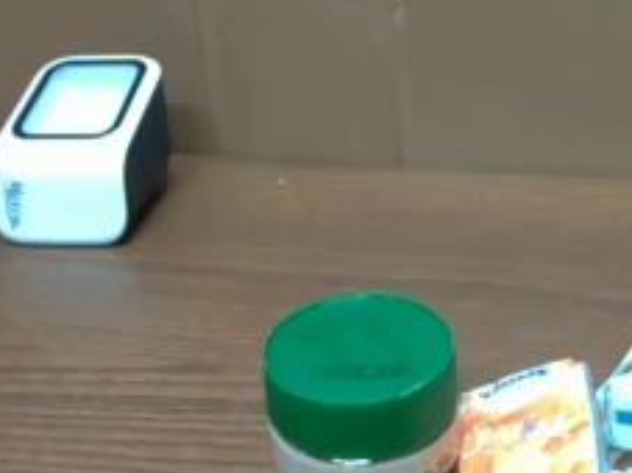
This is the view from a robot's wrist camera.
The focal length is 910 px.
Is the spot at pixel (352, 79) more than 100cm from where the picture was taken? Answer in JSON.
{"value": false}
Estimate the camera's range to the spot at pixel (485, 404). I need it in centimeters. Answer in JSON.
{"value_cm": 32.6}
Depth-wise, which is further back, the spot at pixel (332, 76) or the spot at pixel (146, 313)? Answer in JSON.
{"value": "spot at pixel (332, 76)"}
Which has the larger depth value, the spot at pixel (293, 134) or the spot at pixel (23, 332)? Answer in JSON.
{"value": "spot at pixel (293, 134)"}
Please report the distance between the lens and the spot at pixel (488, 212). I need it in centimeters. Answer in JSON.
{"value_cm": 57.2}
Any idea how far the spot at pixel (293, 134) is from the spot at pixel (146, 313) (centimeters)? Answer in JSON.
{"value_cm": 22.2}
